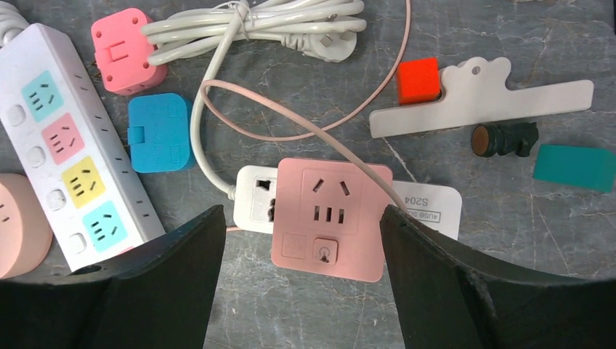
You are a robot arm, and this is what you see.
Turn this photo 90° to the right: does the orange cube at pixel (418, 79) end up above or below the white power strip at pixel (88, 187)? Below
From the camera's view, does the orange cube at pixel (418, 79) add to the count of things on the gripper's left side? No
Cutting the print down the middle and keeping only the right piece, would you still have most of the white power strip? No
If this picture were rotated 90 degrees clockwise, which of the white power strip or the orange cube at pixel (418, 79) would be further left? The white power strip
